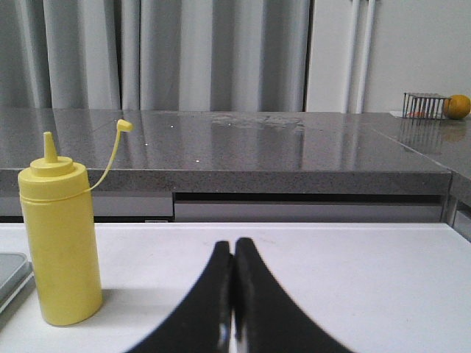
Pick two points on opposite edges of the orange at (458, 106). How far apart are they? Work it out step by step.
Actual span ≈ 7.1 cm
Opposite edges: (458, 94), (458, 119)
Apparent span = 119 - 94 = 25 px
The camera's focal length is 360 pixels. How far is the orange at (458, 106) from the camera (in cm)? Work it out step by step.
Depth = focal length × actual span / apparent span = 360 × 7.1 / 25 = 102.2 cm
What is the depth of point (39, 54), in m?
1.13
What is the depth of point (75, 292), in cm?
35.5
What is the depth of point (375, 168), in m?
0.61
